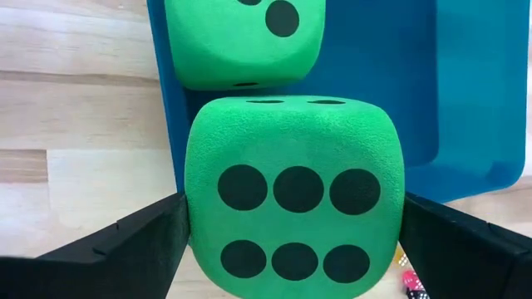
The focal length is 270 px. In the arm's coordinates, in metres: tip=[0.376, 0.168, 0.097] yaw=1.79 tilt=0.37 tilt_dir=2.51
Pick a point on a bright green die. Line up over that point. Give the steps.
Bright green die: pixel (295, 211)
Going straight down, the gripper lands at: (293, 198)
Offset right in the picture ≈ -0.005 m
Offset up in the picture ≈ 0.000 m
Picture right, in the arm's axes = (cos(yaw), sin(yaw)) = (cos(1.79), sin(1.79)) = (-0.217, 0.976)
Picture up, in the arm's axes = (-sin(yaw), cos(yaw)) = (-0.976, -0.217)
Move = offset right * picture right + offset up * picture up = -0.005 * (-0.217, 0.976) + 0.000 * (-0.976, -0.217) = (0.001, -0.005) m
New position = tip + move = (0.376, 0.168) + (0.001, -0.005) = (0.377, 0.163) m
Distance to move = sqrt(0.001^2 + (-0.005)^2) = 0.005 m
Lined up before moving (within 0.02 m)? 0.005 < 0.02, so yes
